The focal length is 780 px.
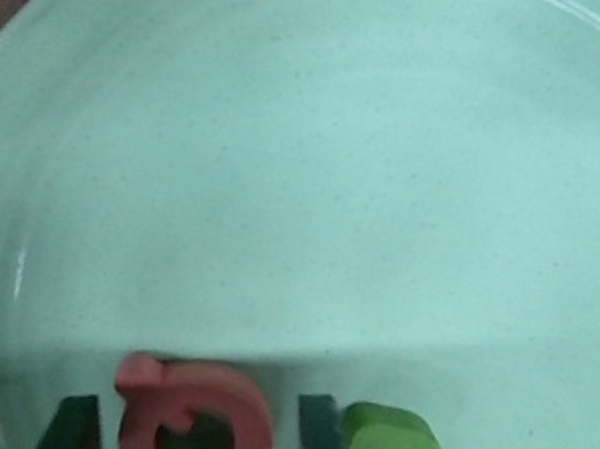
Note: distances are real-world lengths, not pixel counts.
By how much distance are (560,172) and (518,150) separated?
10mm

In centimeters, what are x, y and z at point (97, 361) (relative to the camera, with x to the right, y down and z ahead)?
(-4.2, 2.8, 16.4)

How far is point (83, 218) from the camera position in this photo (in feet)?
0.500

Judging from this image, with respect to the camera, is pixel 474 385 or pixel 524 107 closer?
pixel 524 107

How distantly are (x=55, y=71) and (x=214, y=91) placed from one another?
31mm

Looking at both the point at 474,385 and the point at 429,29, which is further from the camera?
the point at 474,385

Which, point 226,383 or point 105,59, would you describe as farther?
point 226,383

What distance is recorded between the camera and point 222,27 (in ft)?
0.467

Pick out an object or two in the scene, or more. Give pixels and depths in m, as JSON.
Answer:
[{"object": "green letter", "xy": [385, 435], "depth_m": 0.171}, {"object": "red letter", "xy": [196, 431], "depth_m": 0.167}]

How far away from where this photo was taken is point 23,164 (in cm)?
14.1

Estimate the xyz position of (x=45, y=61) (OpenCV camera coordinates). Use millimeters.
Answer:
(-43, -28, 128)

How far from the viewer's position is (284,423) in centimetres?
17.5

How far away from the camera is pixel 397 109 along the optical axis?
0.154m

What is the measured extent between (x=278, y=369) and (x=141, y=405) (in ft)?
0.098

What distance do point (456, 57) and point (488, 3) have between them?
0.012m

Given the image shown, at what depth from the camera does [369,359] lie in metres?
0.172

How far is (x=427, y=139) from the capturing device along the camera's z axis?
0.157 m

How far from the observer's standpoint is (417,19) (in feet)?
0.484
